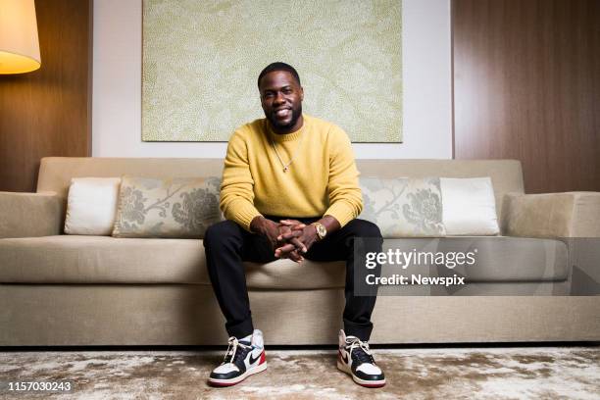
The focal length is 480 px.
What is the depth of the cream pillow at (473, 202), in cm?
237.1
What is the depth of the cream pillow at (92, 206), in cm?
236.9
